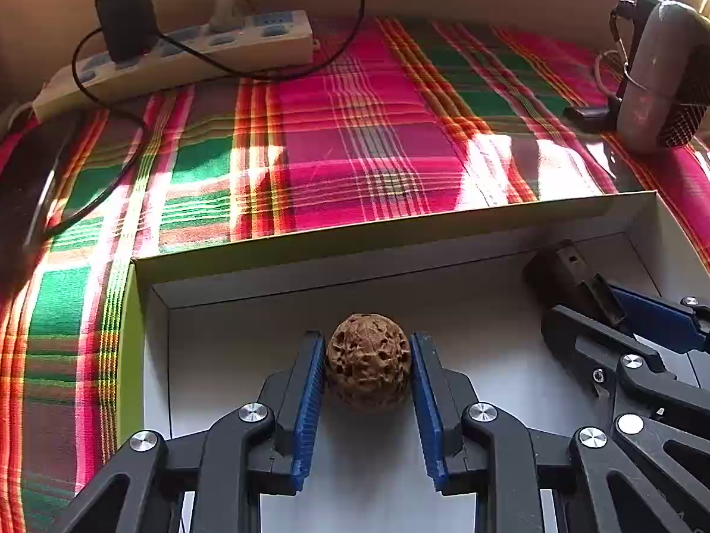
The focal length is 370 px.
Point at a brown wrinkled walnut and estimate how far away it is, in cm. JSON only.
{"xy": [369, 360], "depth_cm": 10.3}
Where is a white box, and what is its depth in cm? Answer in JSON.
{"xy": [396, 226], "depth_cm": 12.4}
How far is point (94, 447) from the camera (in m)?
0.097
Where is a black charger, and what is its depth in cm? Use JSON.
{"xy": [126, 18], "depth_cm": 19.9}
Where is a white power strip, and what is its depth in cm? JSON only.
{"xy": [187, 72], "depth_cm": 23.3}
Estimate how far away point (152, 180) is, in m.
0.177
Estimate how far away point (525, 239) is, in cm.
14.8
